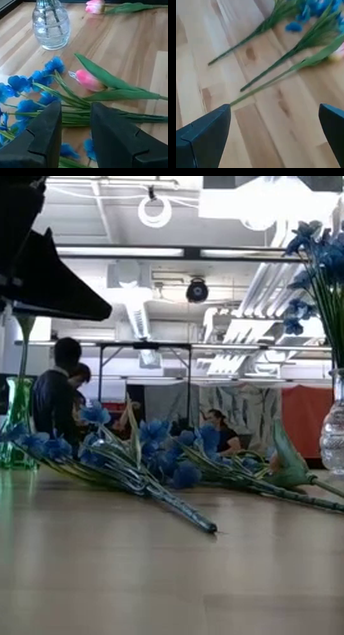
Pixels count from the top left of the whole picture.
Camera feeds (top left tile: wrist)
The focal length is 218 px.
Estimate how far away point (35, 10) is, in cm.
40.2
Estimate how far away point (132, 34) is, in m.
0.43
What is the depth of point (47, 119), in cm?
8.2
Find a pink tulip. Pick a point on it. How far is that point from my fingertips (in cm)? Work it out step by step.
Where the fingertips would meet: at (78, 113), depth ≈ 11.0 cm
Pink tulip: at (87, 79), depth ≈ 30.9 cm
Ahead = object depth - fingertip depth = 30.9 - 11.0 = 19.9 cm
Right of the fingertips ≈ 3.1 cm
Down from the fingertips ≈ -1.4 cm
Straight-line distance = √(ahead² + right² + down²) = √(19.9² + 3.1² + (-1.4)²) = 20.2 cm
